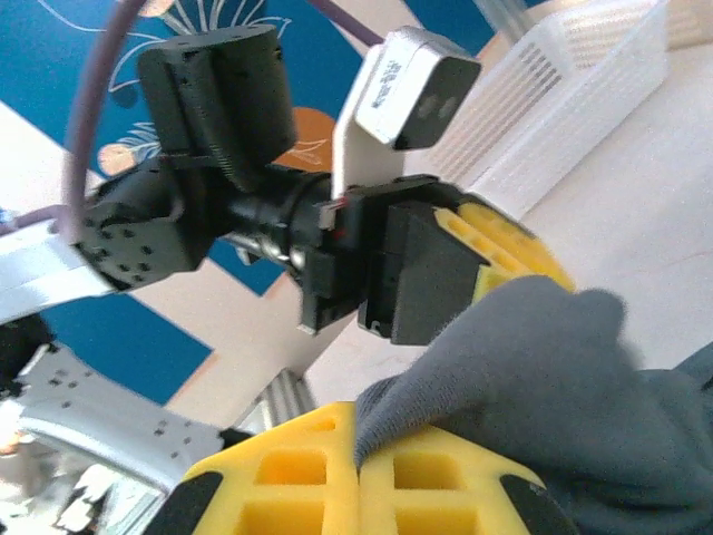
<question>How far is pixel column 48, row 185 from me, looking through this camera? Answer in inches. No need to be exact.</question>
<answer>roughly 24 inches</answer>
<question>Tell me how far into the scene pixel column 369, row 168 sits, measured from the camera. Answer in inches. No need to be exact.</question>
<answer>roughly 8 inches</answer>
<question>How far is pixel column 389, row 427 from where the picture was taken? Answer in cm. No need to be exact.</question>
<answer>roughly 7 centimetres</answer>
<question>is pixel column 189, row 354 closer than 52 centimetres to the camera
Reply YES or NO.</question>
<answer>NO</answer>
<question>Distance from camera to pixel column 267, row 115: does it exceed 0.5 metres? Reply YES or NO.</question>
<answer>NO</answer>
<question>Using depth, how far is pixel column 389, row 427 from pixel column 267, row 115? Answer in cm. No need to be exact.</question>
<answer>roughly 18 centimetres</answer>
